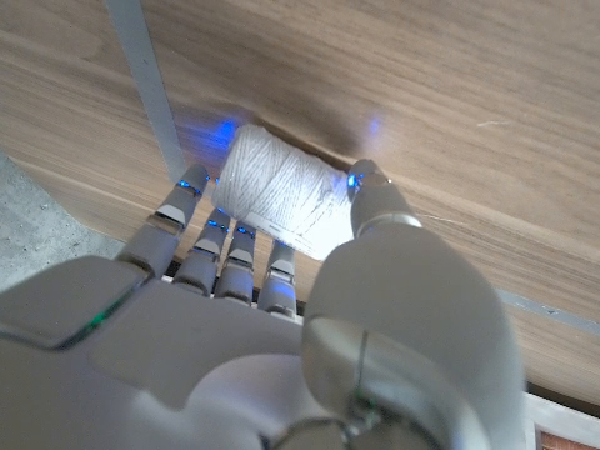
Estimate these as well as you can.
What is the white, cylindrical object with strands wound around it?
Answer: A spool of string
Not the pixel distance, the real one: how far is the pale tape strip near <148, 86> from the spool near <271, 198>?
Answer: Around 10.1 centimeters, point to point.
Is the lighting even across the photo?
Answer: No, there is a bright glare near the middle, and some other areas are darker.
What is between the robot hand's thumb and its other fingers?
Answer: A white spool of string
